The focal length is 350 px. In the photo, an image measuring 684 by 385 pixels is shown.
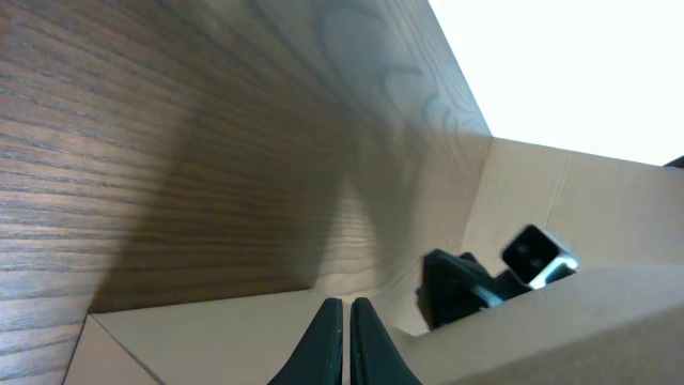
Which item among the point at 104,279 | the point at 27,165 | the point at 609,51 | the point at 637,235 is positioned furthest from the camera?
the point at 637,235

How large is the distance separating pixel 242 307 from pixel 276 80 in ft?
0.47

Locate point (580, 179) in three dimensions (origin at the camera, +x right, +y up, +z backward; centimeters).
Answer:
(55.2, 3.2, -80.5)

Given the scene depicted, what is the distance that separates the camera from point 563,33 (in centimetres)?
39.7

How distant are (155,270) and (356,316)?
0.14 metres

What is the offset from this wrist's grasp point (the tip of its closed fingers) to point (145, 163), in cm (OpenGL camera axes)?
(-9.0, 4.7, -6.3)

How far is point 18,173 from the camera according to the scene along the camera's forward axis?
121 millimetres

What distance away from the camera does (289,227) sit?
0.26 m

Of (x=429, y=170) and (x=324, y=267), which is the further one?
(x=429, y=170)

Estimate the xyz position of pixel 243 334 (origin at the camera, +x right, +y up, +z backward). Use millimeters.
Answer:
(-55, -76, -187)

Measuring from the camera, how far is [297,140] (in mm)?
244

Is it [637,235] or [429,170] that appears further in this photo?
[637,235]

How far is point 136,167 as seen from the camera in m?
0.15

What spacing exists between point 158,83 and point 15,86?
0.05 meters

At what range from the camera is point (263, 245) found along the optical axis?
243mm

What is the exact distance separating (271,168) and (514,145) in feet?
2.62

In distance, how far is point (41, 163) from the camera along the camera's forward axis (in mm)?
126

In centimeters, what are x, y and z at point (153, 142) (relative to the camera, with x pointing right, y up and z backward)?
(-8.8, 2.3, -15.9)

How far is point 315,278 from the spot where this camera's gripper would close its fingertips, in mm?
229

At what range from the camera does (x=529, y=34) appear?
0.41 metres

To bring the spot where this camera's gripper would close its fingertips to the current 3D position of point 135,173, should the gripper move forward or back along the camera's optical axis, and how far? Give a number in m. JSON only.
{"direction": "forward", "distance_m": 0.060}

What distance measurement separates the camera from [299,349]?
65mm

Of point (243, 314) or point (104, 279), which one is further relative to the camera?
point (243, 314)

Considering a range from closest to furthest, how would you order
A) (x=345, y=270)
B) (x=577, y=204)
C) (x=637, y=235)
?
(x=345, y=270) → (x=637, y=235) → (x=577, y=204)

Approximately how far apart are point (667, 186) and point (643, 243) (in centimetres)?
12.6

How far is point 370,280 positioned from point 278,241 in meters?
0.21

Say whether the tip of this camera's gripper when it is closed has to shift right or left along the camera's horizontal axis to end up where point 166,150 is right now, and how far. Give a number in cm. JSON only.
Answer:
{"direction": "left", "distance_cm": 8.4}
